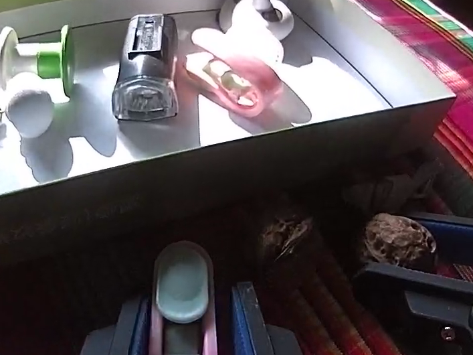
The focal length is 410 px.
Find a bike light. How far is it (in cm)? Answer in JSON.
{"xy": [146, 73], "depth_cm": 16.5}
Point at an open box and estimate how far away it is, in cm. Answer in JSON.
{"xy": [82, 230], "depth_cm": 12.8}
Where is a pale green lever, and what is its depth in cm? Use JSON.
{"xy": [184, 331], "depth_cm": 10.4}
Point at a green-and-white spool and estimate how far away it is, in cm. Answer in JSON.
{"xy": [39, 63], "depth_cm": 16.2}
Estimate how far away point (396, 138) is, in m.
0.170
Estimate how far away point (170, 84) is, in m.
0.166
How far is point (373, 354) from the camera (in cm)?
12.3
